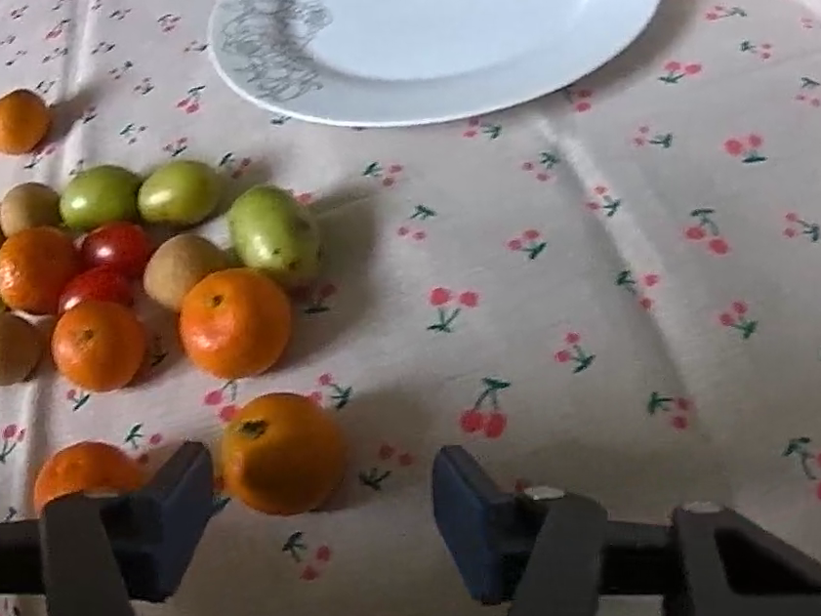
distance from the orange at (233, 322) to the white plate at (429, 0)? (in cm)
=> 18.6 centimetres or so.
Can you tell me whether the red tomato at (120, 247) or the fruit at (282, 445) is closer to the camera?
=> The fruit, I think.
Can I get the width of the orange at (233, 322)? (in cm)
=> I'd estimate 3.3 centimetres.
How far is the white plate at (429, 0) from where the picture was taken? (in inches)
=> Maybe 11.9 inches.
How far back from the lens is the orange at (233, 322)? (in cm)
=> Around 20.2 centimetres.
